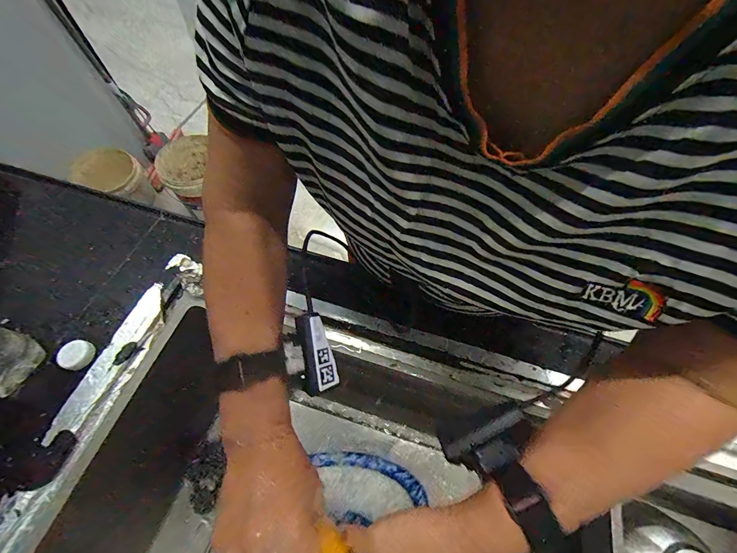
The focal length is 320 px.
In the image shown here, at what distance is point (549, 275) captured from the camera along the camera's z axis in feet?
0.662

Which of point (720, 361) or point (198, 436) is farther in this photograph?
point (198, 436)

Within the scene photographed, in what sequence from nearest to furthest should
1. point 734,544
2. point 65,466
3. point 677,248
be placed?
point 677,248, point 65,466, point 734,544

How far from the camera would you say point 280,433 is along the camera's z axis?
250 millimetres

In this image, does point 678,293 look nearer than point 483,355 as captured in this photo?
Yes

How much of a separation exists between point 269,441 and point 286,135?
22.5 cm

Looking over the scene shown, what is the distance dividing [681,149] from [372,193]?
0.153 m

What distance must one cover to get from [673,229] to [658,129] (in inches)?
2.01

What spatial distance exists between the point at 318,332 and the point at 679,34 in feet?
0.844

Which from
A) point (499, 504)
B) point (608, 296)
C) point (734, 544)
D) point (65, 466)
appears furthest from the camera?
point (734, 544)

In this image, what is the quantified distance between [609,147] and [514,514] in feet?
0.745

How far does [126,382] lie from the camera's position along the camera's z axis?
35.0cm

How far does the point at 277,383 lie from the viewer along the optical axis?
0.840 feet

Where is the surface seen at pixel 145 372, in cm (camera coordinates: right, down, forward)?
(-25.4, 11.0, 36.2)

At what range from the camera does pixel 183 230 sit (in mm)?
445

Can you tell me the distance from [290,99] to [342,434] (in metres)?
0.478

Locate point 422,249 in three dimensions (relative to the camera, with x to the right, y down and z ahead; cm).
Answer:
(3.9, -1.9, 22.9)

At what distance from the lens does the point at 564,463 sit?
8.69 inches

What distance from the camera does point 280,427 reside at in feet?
0.824

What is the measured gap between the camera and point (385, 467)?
367 mm

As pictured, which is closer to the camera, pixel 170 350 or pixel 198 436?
pixel 170 350

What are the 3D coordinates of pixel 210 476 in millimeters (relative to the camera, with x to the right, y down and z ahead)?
(-225, 285, 451)

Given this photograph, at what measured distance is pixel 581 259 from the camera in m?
0.186
